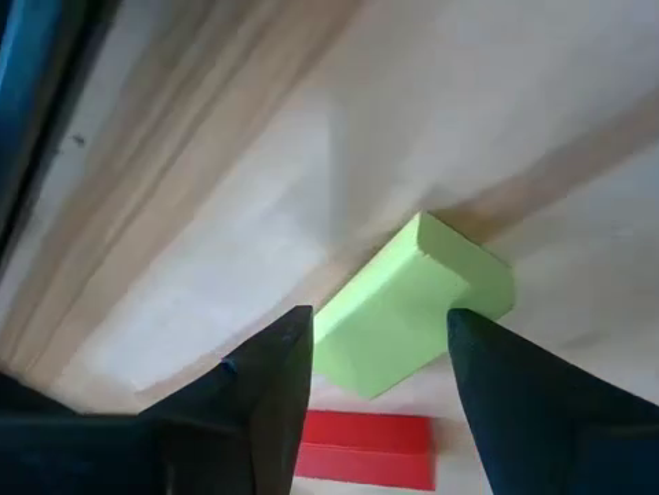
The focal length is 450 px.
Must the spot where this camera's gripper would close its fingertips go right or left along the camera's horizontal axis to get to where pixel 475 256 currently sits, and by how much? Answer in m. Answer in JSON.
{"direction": "right", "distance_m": 0.020}

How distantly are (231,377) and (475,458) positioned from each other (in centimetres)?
14.7

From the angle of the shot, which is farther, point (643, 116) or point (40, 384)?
point (40, 384)

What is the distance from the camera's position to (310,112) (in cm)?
9.8

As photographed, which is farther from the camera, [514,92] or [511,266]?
[511,266]

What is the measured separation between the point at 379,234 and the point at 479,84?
0.144 ft

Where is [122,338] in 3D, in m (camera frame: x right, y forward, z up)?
(-0.081, 0.177, -0.036)

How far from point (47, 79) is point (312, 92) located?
0.053 metres

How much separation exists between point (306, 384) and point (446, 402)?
81 millimetres

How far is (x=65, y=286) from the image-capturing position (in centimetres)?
16.3

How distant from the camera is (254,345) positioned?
83 millimetres

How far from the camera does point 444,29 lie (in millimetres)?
81

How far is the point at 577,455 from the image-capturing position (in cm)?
5.5

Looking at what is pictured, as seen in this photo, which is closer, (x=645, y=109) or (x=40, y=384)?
(x=645, y=109)

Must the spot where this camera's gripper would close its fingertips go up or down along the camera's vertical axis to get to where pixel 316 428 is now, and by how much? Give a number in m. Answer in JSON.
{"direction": "down", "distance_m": 0.052}

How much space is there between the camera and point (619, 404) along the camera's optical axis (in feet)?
0.193

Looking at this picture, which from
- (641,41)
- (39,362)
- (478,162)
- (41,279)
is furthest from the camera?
(39,362)

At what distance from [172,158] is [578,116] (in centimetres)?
9.4

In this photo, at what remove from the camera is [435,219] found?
106mm

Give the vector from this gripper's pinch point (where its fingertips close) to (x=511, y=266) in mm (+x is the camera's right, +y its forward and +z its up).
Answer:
(31, 2, 15)

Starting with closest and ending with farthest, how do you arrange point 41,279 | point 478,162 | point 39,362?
point 478,162 < point 41,279 < point 39,362

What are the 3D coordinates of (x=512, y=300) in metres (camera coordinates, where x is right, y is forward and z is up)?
(0.045, 0.107, -0.013)

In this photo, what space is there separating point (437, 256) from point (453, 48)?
4.3 centimetres

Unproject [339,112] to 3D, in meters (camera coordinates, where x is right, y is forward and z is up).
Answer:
(0.002, 0.096, 0.029)

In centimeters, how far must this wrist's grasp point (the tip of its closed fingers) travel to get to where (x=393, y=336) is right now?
1.1

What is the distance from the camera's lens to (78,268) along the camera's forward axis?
0.154 metres

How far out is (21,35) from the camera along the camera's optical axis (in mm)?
83
